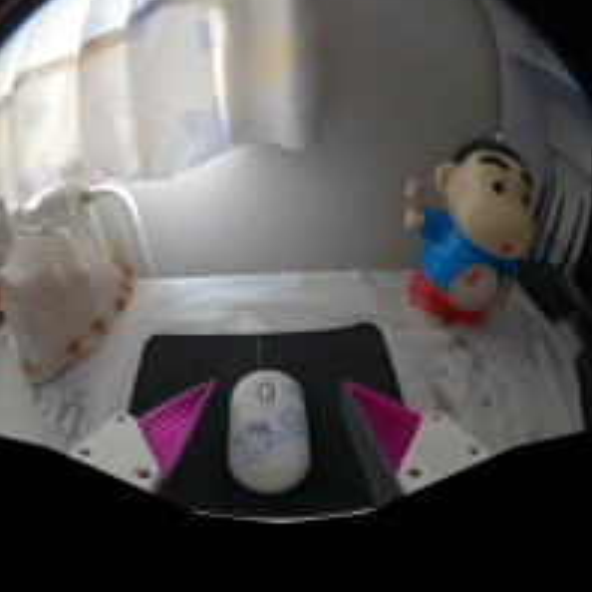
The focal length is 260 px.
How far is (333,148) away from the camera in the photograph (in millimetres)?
431

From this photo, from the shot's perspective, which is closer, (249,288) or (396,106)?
(249,288)

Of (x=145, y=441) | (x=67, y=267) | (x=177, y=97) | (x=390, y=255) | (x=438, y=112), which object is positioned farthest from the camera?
(x=390, y=255)

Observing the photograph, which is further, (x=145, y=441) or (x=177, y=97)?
(x=177, y=97)

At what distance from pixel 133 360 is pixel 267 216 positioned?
1.299ft

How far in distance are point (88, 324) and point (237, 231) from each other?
0.381 metres

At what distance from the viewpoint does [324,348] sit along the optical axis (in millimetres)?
254

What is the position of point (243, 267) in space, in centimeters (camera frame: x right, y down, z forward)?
(-12.5, -6.8, 61.8)

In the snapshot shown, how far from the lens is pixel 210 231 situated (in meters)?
0.538

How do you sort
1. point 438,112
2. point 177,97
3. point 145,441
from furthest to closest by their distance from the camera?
point 438,112 > point 177,97 > point 145,441

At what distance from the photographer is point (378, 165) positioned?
18.05 inches

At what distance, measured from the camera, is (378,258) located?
24.37 inches

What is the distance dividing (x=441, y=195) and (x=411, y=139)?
0.518 feet

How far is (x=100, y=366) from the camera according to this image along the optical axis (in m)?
0.210

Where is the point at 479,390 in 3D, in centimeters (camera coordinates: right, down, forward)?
(20.2, 10.4, 21.6)

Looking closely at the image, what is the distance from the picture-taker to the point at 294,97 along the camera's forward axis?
30.1 centimetres

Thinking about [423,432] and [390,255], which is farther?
[390,255]

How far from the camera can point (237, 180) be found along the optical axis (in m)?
0.466

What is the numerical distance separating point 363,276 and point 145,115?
382 mm

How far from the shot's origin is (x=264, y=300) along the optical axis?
29.6cm

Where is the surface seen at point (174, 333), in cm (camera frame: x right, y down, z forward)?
(-12.7, 4.0, 25.3)

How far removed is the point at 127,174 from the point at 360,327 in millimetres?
431

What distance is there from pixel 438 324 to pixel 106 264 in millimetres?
417
